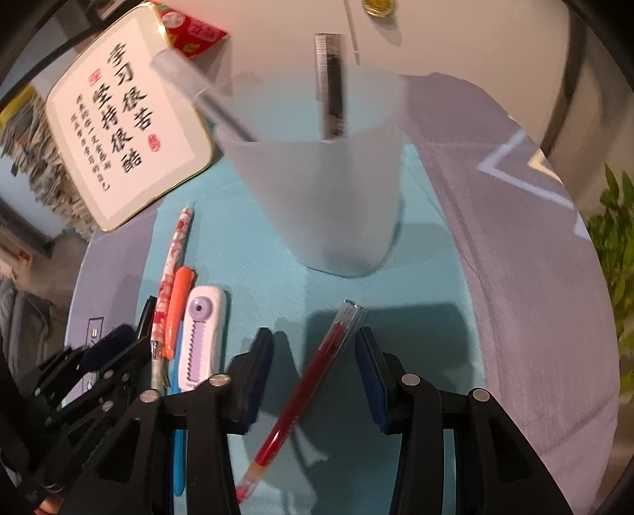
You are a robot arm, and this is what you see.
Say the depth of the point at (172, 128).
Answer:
About 7.3 in.
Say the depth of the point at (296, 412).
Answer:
About 4.4 in.
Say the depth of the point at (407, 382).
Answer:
About 2.9 in.
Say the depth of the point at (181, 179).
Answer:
About 8.6 in.
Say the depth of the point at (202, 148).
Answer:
About 8.1 in.
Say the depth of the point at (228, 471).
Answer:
About 1.7 in.
